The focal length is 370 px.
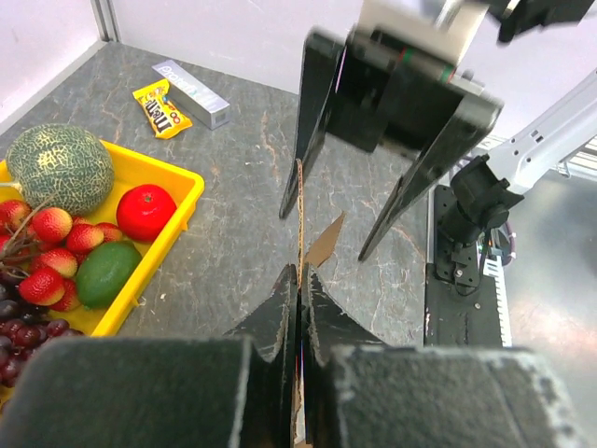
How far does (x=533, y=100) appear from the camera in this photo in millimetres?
729

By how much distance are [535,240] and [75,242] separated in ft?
2.336

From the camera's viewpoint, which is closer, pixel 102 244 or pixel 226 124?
pixel 102 244

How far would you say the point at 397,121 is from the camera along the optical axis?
230 mm

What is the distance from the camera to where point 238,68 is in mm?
798

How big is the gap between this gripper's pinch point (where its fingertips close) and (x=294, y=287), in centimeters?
2.4

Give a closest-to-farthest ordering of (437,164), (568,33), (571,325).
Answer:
(437,164) < (571,325) < (568,33)

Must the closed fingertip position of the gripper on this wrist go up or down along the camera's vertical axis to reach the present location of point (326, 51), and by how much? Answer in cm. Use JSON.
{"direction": "up", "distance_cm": 11.1}

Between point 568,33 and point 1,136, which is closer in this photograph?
point 1,136

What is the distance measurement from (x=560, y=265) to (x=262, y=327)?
0.698m

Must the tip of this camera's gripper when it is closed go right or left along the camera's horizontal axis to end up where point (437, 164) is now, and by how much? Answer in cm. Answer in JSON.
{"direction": "right", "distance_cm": 8.1}

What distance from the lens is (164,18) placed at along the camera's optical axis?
2.460ft

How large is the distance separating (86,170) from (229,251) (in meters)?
0.208

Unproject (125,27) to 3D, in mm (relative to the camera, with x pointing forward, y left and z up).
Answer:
(785, 388, 428)

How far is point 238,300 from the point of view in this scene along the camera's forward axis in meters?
0.485

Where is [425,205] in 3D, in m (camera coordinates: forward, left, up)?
(0.648, -0.215, 0.034)

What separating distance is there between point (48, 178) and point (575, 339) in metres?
0.746

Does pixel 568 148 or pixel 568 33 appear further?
pixel 568 33

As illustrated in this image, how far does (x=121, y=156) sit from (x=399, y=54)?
1.463 ft

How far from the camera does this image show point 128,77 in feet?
2.311

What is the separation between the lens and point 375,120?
245 millimetres

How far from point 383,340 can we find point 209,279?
48.5 cm

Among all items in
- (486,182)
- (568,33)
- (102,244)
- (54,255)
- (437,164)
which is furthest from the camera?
(568,33)

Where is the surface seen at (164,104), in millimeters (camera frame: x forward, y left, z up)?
(628, 241, 209)

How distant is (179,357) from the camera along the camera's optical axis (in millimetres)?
33

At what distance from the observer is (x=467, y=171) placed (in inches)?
20.60

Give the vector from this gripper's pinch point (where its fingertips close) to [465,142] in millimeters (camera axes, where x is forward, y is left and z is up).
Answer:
(48, -90, 64)
